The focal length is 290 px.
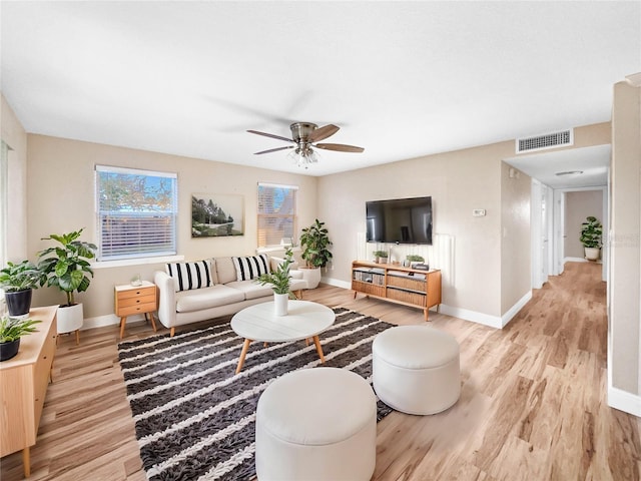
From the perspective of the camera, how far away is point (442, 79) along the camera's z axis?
84.2 inches

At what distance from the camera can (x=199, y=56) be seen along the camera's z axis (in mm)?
1849

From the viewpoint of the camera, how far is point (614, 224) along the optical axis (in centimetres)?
216

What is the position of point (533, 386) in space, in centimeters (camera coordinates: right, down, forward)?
(182, 125, 246)

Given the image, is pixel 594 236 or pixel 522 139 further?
pixel 594 236

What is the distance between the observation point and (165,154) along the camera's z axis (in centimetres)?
434

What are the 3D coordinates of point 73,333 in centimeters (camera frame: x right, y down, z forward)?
(-310, 116, 360)

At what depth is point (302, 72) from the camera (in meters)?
2.04

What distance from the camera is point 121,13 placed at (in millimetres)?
1469

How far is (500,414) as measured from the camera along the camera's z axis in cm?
209

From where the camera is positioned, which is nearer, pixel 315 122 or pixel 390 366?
pixel 390 366

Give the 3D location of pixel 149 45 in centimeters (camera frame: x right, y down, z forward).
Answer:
(-103, -118, 173)

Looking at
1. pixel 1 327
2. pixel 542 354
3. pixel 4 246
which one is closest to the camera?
pixel 1 327

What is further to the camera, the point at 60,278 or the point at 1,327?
the point at 60,278

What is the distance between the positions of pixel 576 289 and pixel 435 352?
5531mm

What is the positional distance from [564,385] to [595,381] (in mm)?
323

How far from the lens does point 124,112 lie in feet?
9.04

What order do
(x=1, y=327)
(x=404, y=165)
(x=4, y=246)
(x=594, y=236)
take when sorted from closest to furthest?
(x=1, y=327) → (x=4, y=246) → (x=404, y=165) → (x=594, y=236)

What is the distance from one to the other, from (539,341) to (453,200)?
2061mm

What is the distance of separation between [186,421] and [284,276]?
148 cm

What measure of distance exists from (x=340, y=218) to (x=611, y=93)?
425 centimetres

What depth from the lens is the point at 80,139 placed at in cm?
365

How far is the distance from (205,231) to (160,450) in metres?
3.45
